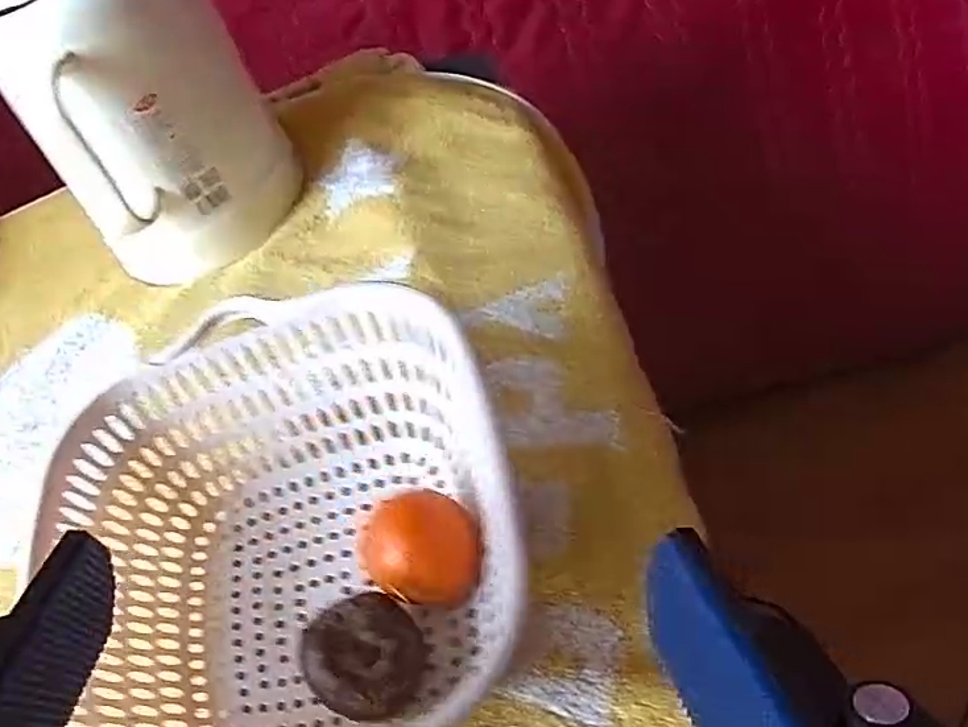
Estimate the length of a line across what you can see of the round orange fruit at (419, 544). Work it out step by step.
True span ≈ 3.8 cm
Edge pixels: (416, 604), (423, 488)
Span in pixels = √((423 − 416)² + (604 − 488)²) = 116 px
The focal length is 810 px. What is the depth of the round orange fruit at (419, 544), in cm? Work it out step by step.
Distance from the camera = focal length × true span / span in pixels = 810 × 3.8 / 116 = 26.5 cm
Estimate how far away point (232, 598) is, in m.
0.301
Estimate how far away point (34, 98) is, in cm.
36.9
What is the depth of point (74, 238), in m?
0.530
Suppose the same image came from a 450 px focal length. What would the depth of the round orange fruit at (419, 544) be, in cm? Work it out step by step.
Distance from the camera = focal length × true span / span in pixels = 450 × 3.8 / 116 = 14.7 cm
